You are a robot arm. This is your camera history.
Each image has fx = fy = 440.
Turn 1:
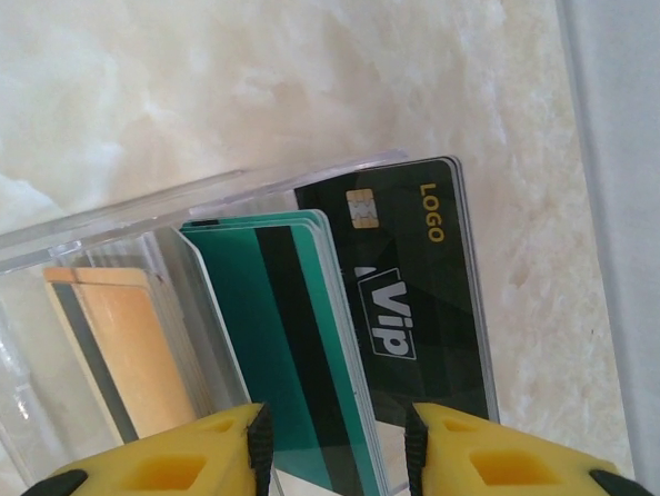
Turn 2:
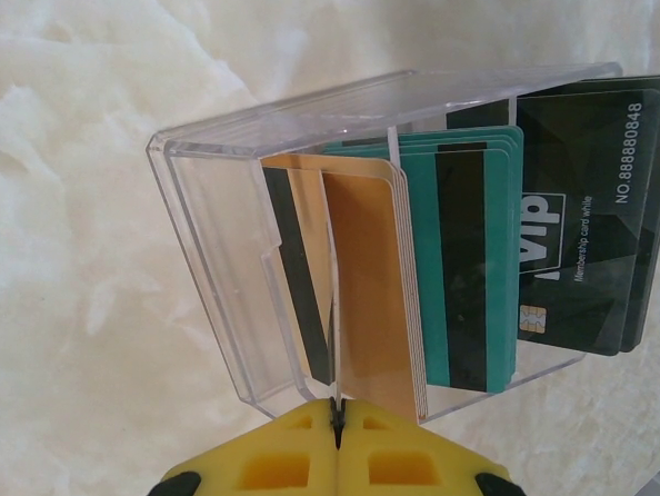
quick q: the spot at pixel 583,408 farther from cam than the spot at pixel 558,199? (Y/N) Y
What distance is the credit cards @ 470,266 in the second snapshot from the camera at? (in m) roughly 0.124 m
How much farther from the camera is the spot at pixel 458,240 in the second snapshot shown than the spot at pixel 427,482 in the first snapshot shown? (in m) 0.044 m
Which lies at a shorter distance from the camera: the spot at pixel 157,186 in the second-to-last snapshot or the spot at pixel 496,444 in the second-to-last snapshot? the spot at pixel 496,444 in the second-to-last snapshot
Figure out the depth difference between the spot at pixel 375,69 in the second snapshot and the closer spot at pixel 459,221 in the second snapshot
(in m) roughly 0.032 m
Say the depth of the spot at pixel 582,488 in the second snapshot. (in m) roughly 0.370 m
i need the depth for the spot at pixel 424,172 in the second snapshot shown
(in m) roughly 0.119 m
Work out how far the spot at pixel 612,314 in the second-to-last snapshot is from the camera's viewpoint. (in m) roughly 0.348 m
